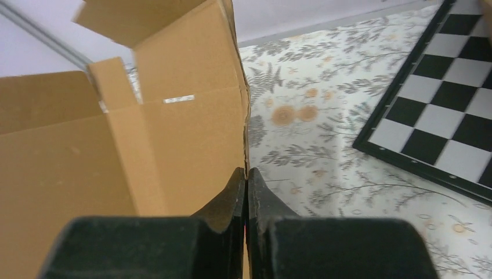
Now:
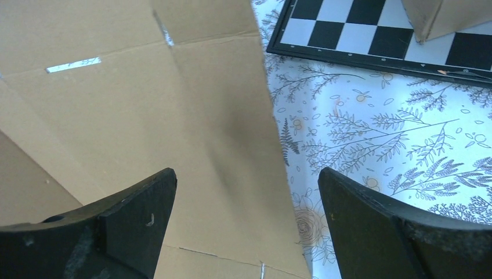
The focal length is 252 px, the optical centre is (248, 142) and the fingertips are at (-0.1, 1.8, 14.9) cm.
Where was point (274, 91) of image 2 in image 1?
[351, 188]
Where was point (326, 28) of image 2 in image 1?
[425, 139]
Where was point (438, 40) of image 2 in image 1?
out of view
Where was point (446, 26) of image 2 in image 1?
out of view
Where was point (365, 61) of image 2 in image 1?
[473, 190]
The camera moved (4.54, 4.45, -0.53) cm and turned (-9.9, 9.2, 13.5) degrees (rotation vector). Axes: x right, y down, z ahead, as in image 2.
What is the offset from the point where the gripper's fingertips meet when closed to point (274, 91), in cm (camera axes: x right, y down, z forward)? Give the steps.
Same point in image 1: (351, 188)
Lens distortion: small
Corrected for the turn = (351, 188) rotated by (9.9, -9.2, -13.5) degrees = (308, 124)
Parallax in x = 308 - 274 = 34 px
Pixels from centre = 308 - 248 = 60 px
Depth = (focal length * move right - pixels from centre * move ahead) / parallax = (252 * 4.54 - 60 * (-0.53)) / 34 = (1144.08 - (-31.8)) / 34 = 1175.88 / 34 = 34.6 cm
Right of the camera = (x - centre x) * depth / focal length = (274 - 248) * 34.6 / 252 = 3.6 cm
Down from the camera = (y - centre y) * depth / focal length = (91 - 142) * 34.6 / 252 = -7.0 cm
Offset = (right, down, depth) - fingertips = (3.6, -7.0, 34.6) - (-0.1, 1.8, 14.9) = (3.7, -8.8, 19.7) cm
Between the fingers? no
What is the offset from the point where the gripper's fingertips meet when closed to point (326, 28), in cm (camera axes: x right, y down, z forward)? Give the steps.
Same point in image 1: (425, 139)
Lens distortion: small
Corrected for the turn = (425, 139) rotated by (9.9, -9.2, -13.5) degrees = (365, 63)
Parallax in x = 365 - 326 = 39 px
Pixels from centre = 365 - 248 = 117 px
Depth = (focal length * move right - pixels from centre * move ahead) / parallax = (252 * 4.54 - 117 * (-0.53)) / 39 = (1144.08 - (-62.01)) / 39 = 1206.09 / 39 = 30.9 cm
Right of the camera = (x - centre x) * depth / focal length = (326 - 248) * 30.9 / 252 = 9.6 cm
Down from the camera = (y - centre y) * depth / focal length = (28 - 142) * 30.9 / 252 = -14.0 cm
Offset = (right, down, depth) - fingertips = (9.6, -14.0, 30.9) - (-0.1, 1.8, 14.9) = (9.7, -15.8, 16.0) cm
Between the fingers? no
